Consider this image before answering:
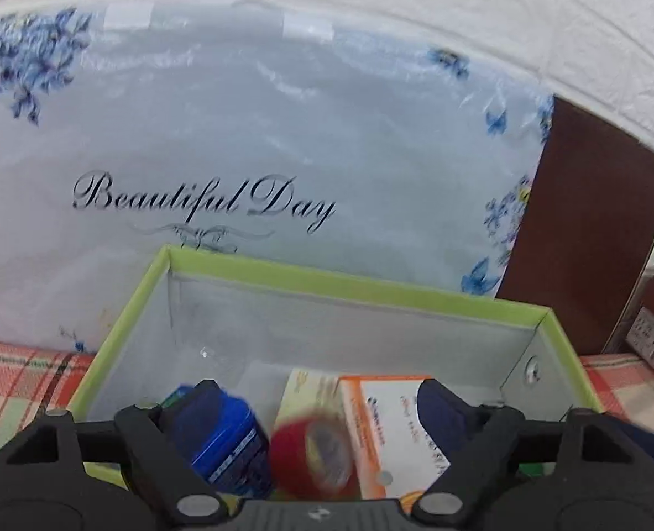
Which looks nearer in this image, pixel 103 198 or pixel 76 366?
pixel 103 198

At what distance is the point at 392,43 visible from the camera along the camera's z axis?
226mm

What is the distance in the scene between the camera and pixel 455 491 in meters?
0.06

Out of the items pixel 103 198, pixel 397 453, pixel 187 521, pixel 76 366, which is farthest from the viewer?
pixel 76 366

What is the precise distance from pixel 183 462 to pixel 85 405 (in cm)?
11.0

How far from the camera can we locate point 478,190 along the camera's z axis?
28.3 centimetres

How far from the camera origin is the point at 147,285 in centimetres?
22.5

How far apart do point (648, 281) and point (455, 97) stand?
379mm

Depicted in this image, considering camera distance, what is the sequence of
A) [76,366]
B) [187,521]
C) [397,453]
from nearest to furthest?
[187,521] < [397,453] < [76,366]

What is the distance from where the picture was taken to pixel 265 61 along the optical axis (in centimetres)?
21.8

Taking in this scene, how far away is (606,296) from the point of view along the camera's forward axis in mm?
368

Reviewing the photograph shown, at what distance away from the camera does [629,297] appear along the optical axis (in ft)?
1.24

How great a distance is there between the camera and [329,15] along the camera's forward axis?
223 millimetres

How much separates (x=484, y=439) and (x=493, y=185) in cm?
24.2

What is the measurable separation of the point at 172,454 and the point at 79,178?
0.22m

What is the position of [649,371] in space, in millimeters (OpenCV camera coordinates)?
(395, 122, 375)

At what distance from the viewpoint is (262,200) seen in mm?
257

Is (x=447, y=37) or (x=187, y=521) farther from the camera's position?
(x=447, y=37)

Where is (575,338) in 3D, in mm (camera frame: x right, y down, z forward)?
(275, 78, 389)

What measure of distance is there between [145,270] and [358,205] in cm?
15.4

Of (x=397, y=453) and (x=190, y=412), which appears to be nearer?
(x=190, y=412)

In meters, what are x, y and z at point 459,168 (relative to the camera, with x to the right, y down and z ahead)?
(0.092, -0.068, 0.272)

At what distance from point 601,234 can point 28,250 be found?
0.48 m
